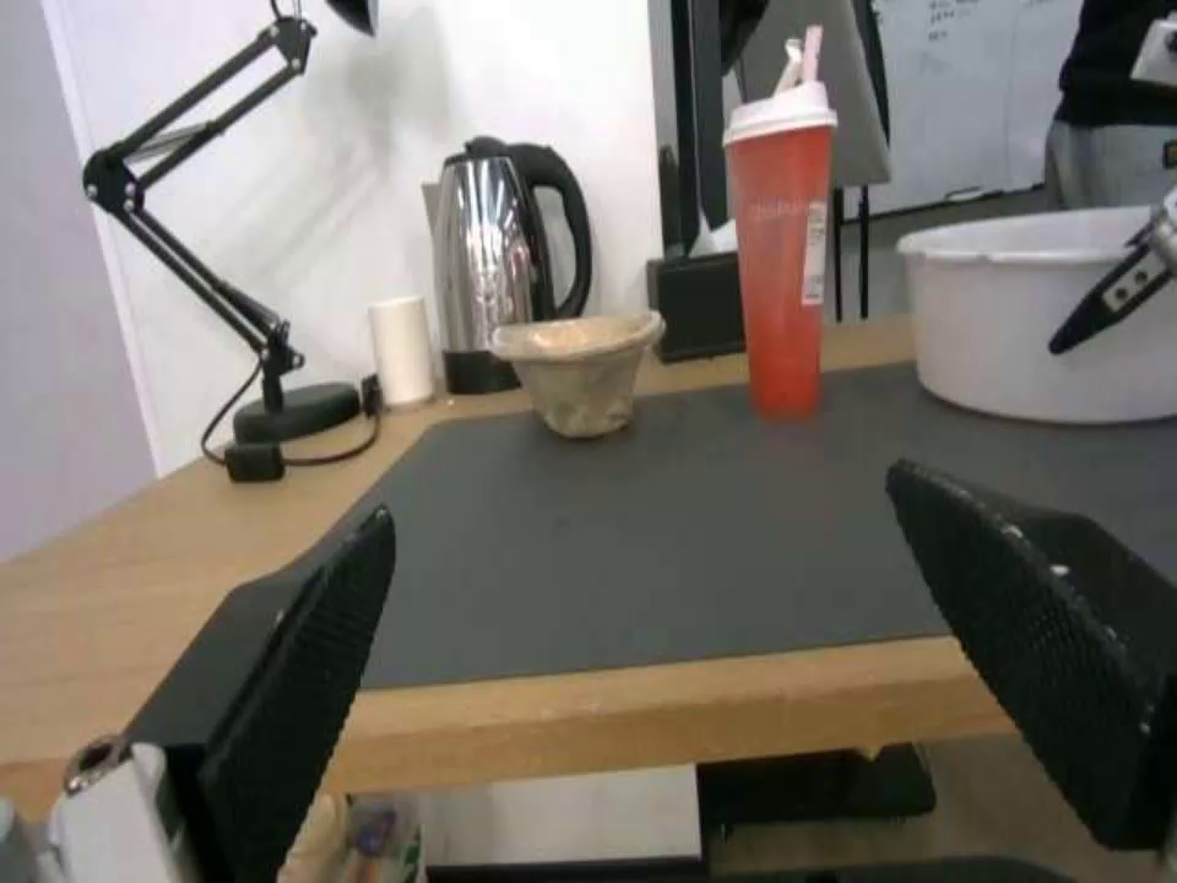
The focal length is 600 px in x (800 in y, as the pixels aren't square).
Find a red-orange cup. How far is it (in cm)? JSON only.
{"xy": [780, 258], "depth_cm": 46.8}
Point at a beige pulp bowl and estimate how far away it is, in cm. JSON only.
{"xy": [582, 368], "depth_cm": 46.5}
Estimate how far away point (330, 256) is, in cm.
89.1
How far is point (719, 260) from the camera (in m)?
0.745
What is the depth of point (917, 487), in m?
0.113
